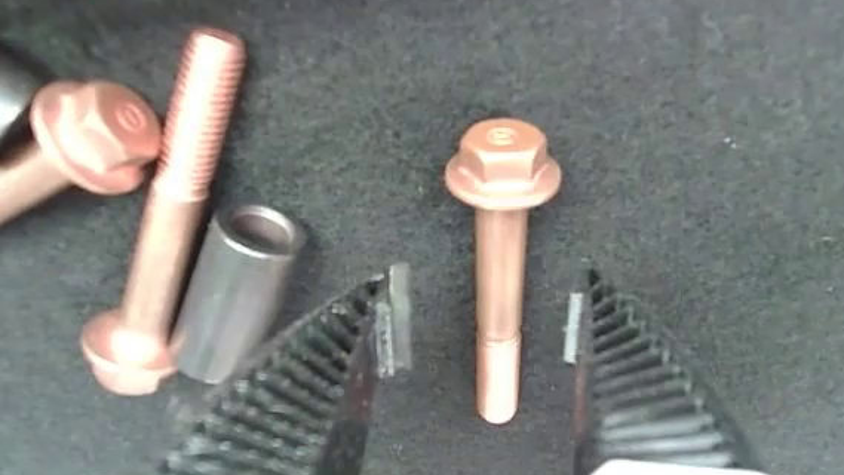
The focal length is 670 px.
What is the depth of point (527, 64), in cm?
11.5
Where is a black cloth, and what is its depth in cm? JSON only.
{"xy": [717, 24], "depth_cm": 11.3}
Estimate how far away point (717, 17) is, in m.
0.11
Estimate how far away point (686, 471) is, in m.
0.08
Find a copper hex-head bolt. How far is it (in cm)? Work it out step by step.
Location: (97, 132)
Endpoints: (57, 83), (83, 188)
Apparent span = sqrt((83 - 57)^2 + (188 - 83)^2) = 108 px
Real span: about 1.7 cm
Depth = focal length * real span / apparent span = 670 * 1.7 / 108 = 10.5 cm
